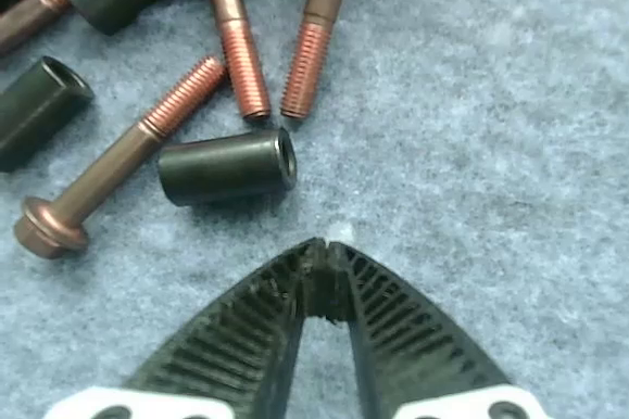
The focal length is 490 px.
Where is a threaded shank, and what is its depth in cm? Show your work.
Pixel: (191, 90)
Edge pixels: (153, 128), (219, 62)
Apparent span = √((219 − 153)² + (128 − 62)²) = 93 px
Real span ≈ 2.7 cm
Depth = focal length × real span / apparent span = 490 × 2.7 / 93 = 14.2 cm
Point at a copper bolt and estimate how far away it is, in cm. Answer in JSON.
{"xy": [49, 229], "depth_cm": 13.7}
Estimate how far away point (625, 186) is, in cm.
13.3
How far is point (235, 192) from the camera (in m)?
0.134
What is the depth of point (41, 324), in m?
0.147
